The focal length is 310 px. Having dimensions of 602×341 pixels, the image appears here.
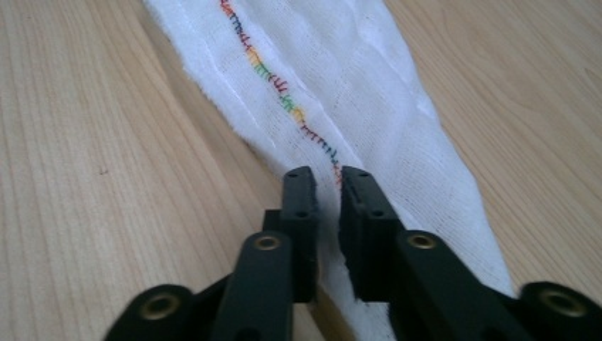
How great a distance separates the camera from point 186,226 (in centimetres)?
10.7

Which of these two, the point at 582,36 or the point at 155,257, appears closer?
the point at 155,257

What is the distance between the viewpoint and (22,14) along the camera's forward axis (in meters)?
0.130

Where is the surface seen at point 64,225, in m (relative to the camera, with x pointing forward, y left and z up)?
(0.100, 0.077, -0.018)

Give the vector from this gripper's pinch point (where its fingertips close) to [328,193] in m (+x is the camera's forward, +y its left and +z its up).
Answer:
(-0.015, 0.000, -0.001)

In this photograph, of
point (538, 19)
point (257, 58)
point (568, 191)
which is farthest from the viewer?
point (538, 19)

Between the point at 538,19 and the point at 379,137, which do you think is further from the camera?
the point at 538,19

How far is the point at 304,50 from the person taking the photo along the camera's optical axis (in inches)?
4.79

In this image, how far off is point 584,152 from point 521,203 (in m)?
0.056

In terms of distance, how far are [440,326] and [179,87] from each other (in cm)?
12.4

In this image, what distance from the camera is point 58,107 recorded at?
11.6 centimetres

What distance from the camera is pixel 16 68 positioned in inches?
4.70

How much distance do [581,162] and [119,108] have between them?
214 mm

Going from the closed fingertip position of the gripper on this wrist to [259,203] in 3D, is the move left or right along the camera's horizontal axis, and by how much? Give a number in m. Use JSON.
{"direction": "left", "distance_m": 0.024}

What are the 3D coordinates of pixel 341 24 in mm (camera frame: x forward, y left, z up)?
(131, -17, 62)

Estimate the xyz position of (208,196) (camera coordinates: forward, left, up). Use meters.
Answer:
(0.112, 0.034, -0.010)

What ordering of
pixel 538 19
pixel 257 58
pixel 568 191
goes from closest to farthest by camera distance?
pixel 257 58 → pixel 568 191 → pixel 538 19

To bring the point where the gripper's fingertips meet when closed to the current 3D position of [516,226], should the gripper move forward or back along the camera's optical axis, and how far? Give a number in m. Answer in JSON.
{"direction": "forward", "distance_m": 0.018}

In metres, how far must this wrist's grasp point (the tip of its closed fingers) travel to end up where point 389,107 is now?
0.040

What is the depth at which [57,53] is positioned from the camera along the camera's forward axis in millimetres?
126

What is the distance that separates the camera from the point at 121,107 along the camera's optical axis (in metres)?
0.121

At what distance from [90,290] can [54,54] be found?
0.096m

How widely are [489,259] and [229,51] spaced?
0.116 metres

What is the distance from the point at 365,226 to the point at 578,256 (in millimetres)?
121

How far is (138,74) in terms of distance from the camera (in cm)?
12.8

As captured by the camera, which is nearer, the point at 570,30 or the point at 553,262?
the point at 553,262

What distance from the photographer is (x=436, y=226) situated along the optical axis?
100mm
